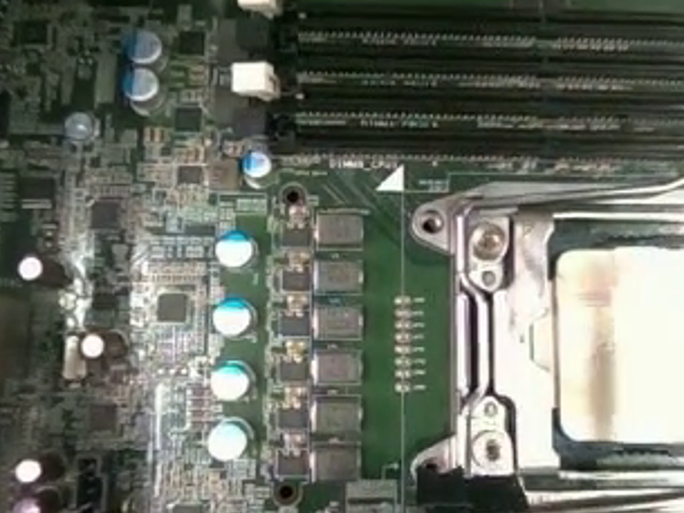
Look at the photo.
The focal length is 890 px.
The Euclidean distance from the cpu near (642, 339) to point (478, 377) measures 1.5 inches.
A straight line from point (588, 135) to point (402, 424) would be 3.3 inches long.
The z-distance from the camera to the cpu near (642, 339) is 7.9 inches.
The scene depth at point (23, 10) is 8.6 inches.
Point (178, 388) sits 8.2 inches from the camera.
